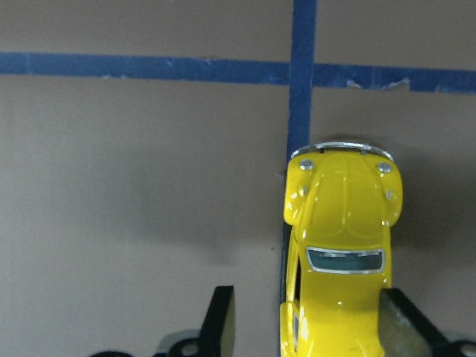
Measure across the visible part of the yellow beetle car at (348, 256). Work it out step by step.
Actual size: about 4.1 cm
Edge pixels: (287, 254), (391, 258)
Size in the image = sqrt((391 - 287)^2 + (258 - 254)^2) = 104 px
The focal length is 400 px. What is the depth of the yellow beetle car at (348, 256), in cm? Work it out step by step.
Distance = focal length * actual size / size in the image = 400 * 4.1 / 104 = 15.8 cm
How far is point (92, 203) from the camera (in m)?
0.186
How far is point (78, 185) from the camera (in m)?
0.184
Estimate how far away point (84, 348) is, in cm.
19.9
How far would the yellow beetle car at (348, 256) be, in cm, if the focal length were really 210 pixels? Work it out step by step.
Distance = focal length * actual size / size in the image = 210 * 4.1 / 104 = 8.3 cm
